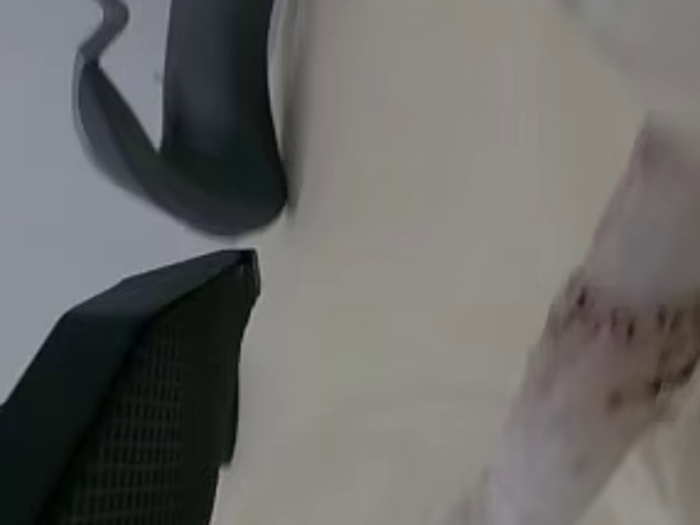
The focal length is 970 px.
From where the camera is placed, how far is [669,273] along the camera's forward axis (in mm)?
112

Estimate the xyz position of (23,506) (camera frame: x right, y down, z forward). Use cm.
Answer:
(-1.9, 1.4, 6.2)

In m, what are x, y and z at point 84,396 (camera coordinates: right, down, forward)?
(-0.018, 0.009, 0.070)

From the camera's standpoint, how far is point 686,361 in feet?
0.40

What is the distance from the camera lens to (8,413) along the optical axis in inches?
2.71

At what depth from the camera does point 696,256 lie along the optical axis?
110 mm

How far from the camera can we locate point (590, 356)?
0.417 feet

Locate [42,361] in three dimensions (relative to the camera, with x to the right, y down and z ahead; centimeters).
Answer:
(-2.2, 0.7, 7.3)

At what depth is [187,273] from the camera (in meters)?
0.09

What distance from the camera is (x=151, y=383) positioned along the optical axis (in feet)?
0.25

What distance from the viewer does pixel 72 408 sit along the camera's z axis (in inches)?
2.70

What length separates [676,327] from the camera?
4.61 inches
